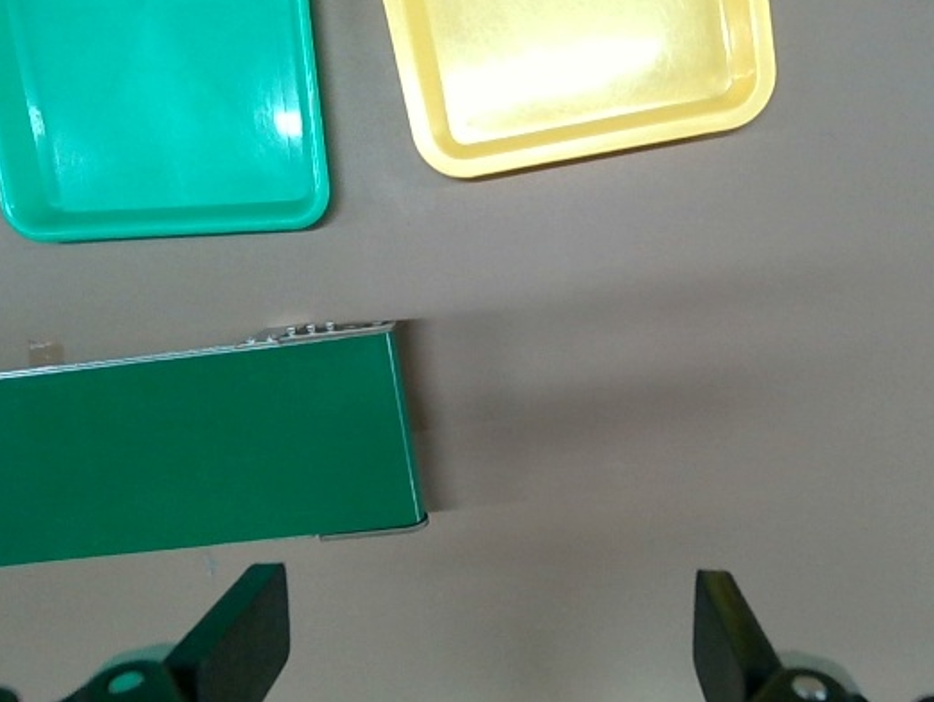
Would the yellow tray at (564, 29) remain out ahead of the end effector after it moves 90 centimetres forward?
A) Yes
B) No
B)
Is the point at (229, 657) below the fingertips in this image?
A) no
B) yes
B)
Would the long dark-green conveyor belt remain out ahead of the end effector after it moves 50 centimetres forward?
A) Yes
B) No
B)
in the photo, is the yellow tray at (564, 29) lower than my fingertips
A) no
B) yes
A)
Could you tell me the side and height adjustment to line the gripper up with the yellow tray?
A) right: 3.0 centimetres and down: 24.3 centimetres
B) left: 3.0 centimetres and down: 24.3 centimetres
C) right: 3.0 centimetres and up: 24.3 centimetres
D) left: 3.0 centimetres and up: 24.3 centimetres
C)
